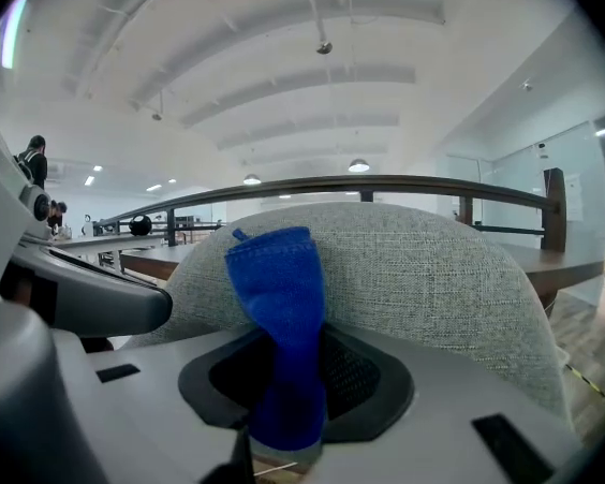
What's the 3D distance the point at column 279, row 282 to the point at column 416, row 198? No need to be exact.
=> 4.4 m
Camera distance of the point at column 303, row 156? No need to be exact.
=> 5.3 m
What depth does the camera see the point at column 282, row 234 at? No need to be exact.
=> 0.1 m
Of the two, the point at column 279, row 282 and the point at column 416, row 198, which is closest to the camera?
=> the point at column 279, row 282
